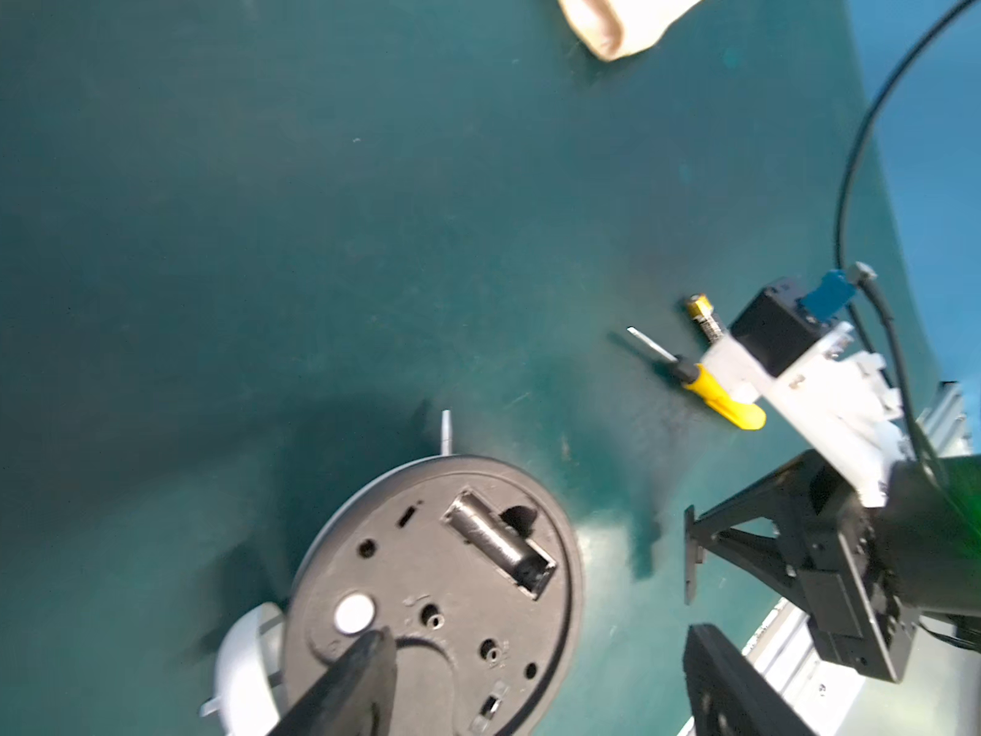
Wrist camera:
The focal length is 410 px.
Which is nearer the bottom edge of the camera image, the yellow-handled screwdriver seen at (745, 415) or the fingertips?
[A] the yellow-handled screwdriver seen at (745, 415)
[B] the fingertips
B

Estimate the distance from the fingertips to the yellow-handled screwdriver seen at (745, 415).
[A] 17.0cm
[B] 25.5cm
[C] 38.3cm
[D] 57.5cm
B

